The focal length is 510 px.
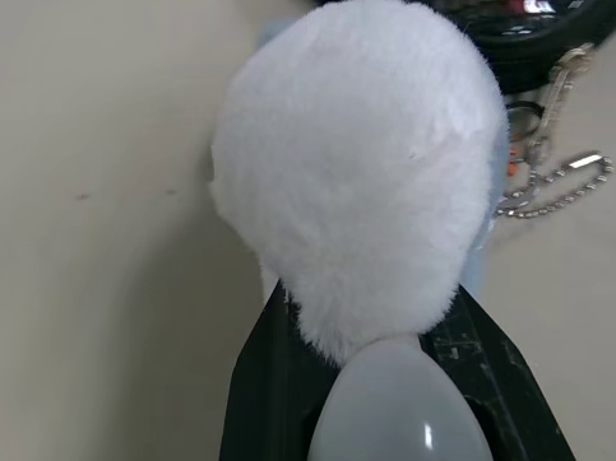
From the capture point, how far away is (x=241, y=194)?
71 mm

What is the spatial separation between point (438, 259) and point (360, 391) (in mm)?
19

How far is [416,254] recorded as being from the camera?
0.064 meters

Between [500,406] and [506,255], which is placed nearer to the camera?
[500,406]

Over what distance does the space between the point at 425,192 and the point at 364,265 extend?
0.012 metres

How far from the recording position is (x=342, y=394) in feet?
0.203

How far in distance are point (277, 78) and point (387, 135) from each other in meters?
0.019

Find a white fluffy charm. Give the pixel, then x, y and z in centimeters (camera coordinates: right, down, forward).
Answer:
(360, 173), at (0.7, -0.7, 6.4)

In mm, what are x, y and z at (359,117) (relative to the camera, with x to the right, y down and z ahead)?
(7, -14, 64)

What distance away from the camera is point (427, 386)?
2.40 inches

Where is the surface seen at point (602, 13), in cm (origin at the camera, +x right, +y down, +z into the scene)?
(7.3, -5.4, 12.2)

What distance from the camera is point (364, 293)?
6.5 centimetres

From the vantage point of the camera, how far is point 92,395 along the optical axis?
0.120 m

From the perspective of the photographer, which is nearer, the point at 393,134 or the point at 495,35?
the point at 393,134

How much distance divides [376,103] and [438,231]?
0.018 metres

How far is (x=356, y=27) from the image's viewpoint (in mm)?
70

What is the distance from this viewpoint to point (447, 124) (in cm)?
6.5

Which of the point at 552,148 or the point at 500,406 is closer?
the point at 500,406
